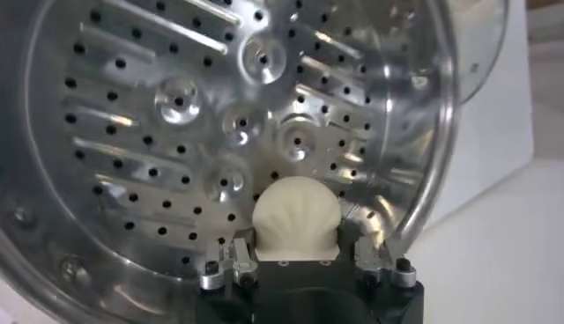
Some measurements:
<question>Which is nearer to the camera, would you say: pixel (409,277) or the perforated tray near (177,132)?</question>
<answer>pixel (409,277)</answer>
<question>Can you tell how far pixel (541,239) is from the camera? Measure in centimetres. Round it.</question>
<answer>44 centimetres</answer>
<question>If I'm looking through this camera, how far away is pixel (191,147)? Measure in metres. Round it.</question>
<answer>0.22 metres</answer>
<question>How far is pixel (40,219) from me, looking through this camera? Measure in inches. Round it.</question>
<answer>7 inches</answer>
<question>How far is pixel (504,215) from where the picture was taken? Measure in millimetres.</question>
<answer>503 millimetres</answer>
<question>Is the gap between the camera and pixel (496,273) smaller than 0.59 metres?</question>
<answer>yes</answer>
